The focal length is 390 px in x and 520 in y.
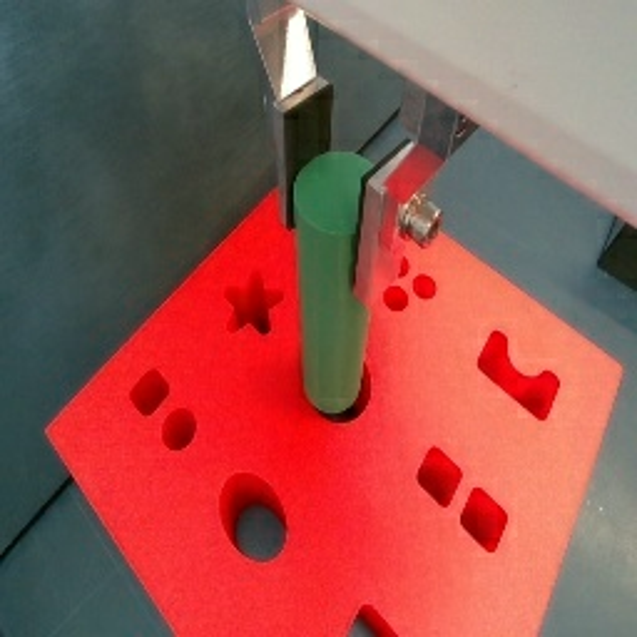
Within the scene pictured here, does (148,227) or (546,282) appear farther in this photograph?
(546,282)

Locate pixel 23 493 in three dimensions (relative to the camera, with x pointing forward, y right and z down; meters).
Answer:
(0.223, -0.166, 0.075)

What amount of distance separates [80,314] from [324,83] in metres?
0.188

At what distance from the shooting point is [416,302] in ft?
0.785

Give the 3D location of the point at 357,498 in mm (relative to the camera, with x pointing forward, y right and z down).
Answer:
(191, 23, 65)

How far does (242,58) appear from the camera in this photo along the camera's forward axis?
0.291 meters

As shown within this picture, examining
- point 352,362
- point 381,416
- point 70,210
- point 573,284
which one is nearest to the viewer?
point 352,362

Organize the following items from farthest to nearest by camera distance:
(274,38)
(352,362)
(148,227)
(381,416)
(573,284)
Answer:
(573,284)
(148,227)
(381,416)
(352,362)
(274,38)

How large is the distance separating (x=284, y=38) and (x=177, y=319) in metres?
0.151

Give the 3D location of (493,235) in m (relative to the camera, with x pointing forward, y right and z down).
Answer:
(0.330, 0.156, -0.055)

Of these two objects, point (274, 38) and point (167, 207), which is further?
point (167, 207)

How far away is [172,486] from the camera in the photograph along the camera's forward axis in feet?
0.632

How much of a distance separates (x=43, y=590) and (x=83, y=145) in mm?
194

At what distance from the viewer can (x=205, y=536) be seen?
0.600 ft

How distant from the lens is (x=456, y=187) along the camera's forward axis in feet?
1.160

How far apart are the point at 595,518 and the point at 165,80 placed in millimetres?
345

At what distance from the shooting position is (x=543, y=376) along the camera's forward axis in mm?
221

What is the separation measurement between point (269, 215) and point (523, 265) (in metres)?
0.209

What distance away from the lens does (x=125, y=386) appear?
8.46 inches

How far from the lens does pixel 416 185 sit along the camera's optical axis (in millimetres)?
103

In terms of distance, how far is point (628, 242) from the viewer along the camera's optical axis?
11.56 inches

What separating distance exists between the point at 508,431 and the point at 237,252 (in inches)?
7.02
